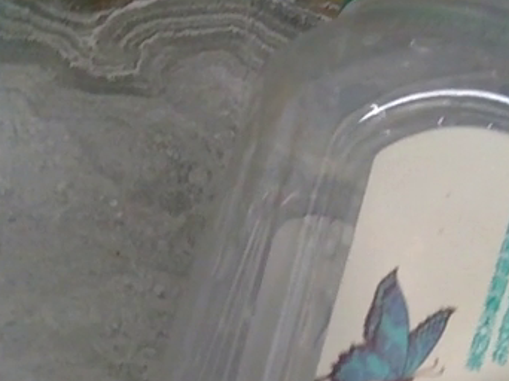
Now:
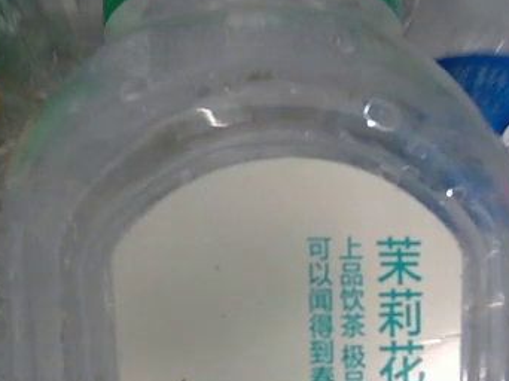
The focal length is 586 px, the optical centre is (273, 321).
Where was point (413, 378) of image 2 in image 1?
moved
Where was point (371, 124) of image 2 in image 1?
moved
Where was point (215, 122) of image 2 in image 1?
moved
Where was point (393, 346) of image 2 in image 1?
moved
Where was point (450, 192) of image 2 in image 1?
moved
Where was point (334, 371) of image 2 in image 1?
moved
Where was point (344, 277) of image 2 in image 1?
moved
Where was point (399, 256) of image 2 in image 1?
moved
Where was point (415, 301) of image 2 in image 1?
moved
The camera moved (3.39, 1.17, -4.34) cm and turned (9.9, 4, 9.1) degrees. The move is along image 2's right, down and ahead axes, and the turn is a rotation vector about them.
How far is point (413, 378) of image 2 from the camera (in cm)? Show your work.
In image 1: it moved, so can't triangulate
Estimated depth ≈ 5.7 cm
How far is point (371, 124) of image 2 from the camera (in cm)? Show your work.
In image 1: it moved, so can't triangulate
Estimated depth ≈ 6.0 cm
